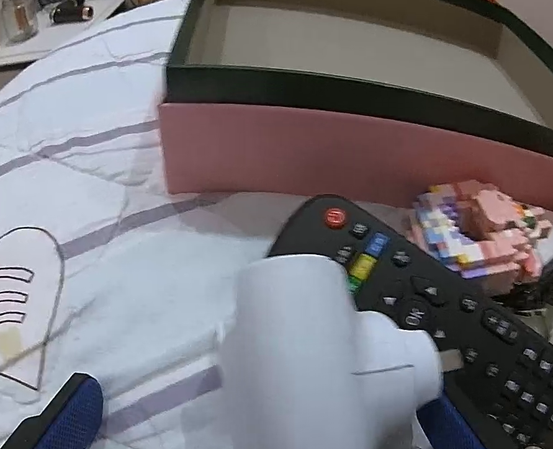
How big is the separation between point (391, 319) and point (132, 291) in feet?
0.287

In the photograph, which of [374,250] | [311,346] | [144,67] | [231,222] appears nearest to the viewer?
[311,346]

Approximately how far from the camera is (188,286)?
12.8 centimetres

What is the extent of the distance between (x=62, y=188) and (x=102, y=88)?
7.8 cm

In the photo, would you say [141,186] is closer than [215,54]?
Yes

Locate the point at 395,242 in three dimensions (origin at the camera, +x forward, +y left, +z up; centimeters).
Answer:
(12.7, -4.1, -0.6)

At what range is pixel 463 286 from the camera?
12.0cm

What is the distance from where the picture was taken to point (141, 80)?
20.2 centimetres

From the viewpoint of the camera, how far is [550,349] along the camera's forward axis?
10.8 centimetres

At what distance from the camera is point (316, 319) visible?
0.076 m

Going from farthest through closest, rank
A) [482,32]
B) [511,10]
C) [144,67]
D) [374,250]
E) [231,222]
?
[511,10]
[482,32]
[144,67]
[231,222]
[374,250]

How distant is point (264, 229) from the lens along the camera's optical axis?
14.7 centimetres

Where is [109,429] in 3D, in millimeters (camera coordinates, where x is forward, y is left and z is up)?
(94, 50, -60)

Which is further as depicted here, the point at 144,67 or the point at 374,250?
the point at 144,67

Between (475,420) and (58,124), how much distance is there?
212mm

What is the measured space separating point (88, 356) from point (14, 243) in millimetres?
60

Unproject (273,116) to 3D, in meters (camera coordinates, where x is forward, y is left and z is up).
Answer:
(0.129, 0.001, 0.037)

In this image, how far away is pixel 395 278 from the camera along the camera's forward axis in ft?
0.402

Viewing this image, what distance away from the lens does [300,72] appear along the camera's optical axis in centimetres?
11.8

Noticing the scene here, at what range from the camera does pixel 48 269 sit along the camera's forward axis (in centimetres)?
12.3

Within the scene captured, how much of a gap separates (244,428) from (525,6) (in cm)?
143.6

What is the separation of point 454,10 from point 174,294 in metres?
0.353

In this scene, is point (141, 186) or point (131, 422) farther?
point (141, 186)
